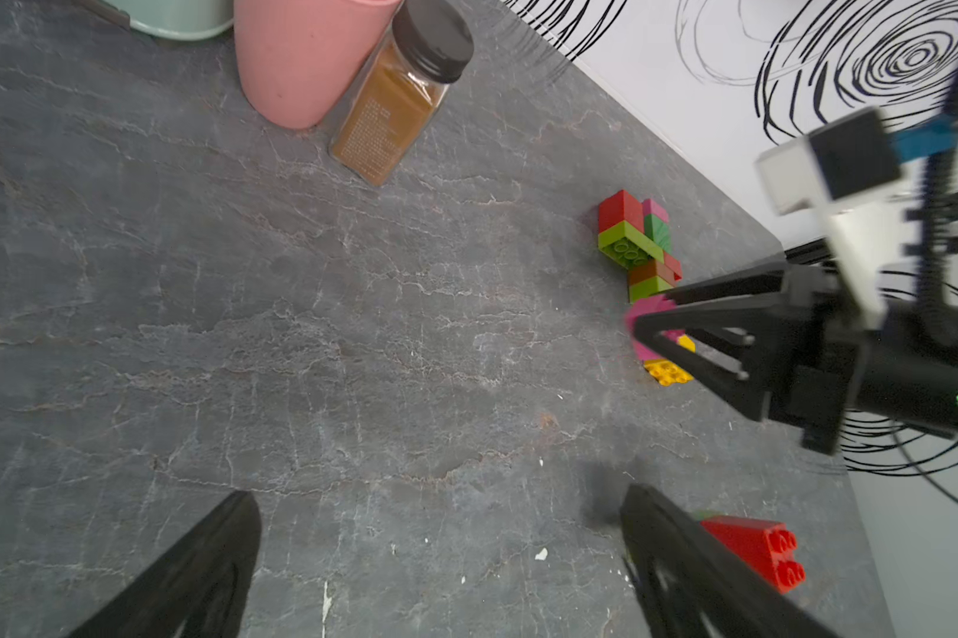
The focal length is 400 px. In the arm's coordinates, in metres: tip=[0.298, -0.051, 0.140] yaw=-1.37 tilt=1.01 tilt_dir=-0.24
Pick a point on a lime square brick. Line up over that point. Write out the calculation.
Lime square brick: at (622, 241)
Spot straight below the gripper: (284, 489)
Error right in the image ≈ 0.295 m
Error up in the image ≈ 0.206 m
Image right, in the arm's axes = (cos(yaw), sin(yaw)) = (cos(-1.37), sin(-1.37)) = (0.199, -0.980)
Image up, in the arm's axes = (-sin(yaw), cos(yaw)) = (0.980, 0.199)
Move = error right · image right + error up · image up = 0.295 · (0.199, -0.980) + 0.206 · (0.980, 0.199) = (0.261, -0.248) m
New position = tip + move = (0.298, -0.051) + (0.261, -0.248) = (0.559, -0.299) m
Distance to move = √(0.261² + (-0.248)²) = 0.360 m
Lined up before the move (within 0.02 m)? 0.360 ≥ 0.02, so no
